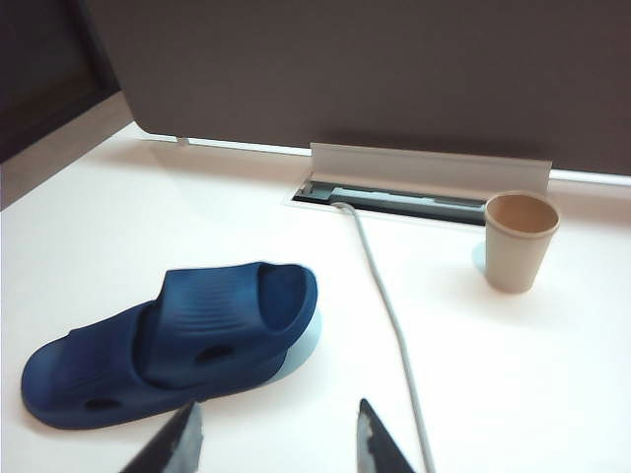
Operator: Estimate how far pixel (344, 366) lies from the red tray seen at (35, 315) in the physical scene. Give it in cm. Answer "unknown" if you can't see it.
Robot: unknown
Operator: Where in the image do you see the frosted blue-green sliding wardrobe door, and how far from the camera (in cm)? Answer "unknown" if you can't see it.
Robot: unknown
Operator: Pixel (327, 214) from the slippers seen at (177, 334), distance (cm)? Answer "unknown" if you can't see it.
Robot: 34.1
